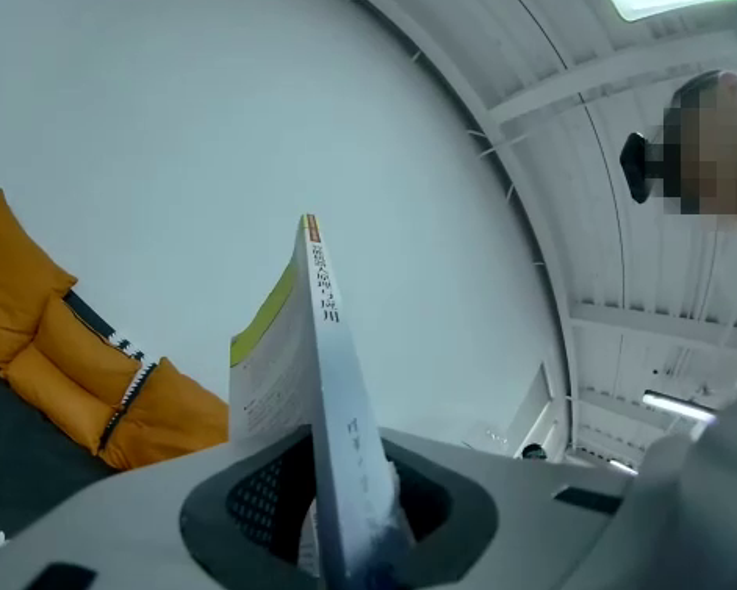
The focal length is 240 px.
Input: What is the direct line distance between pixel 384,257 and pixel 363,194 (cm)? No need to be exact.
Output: 30 centimeters
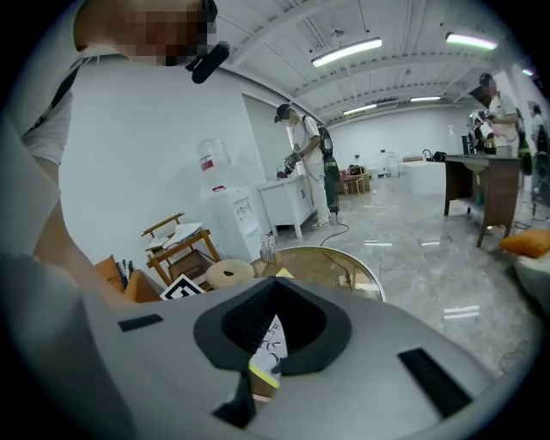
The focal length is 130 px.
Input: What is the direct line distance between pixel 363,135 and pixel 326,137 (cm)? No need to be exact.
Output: 449 centimeters
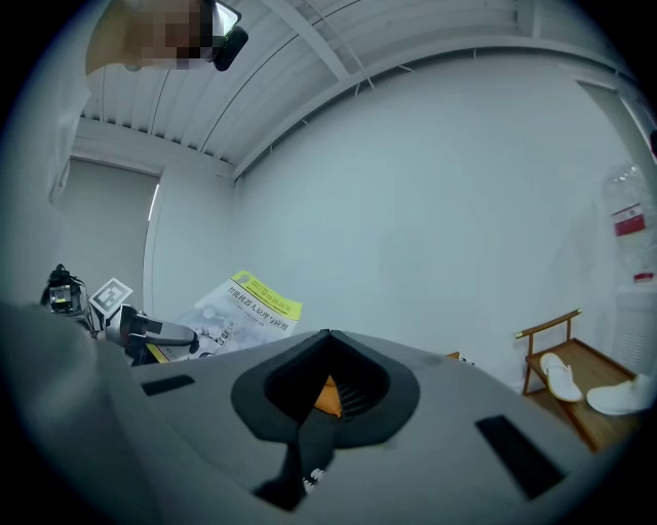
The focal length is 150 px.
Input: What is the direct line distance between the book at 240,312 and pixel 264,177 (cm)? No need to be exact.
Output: 171 centimeters
